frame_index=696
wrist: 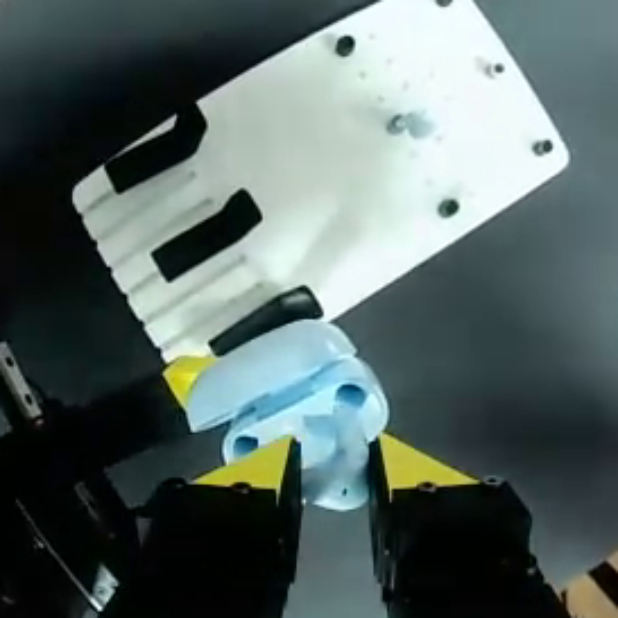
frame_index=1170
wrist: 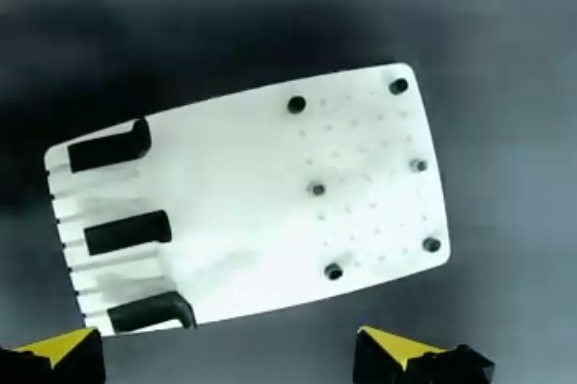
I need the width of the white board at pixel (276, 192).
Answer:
16.0 centimeters.
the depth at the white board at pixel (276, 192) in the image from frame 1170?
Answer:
24.2 centimeters.
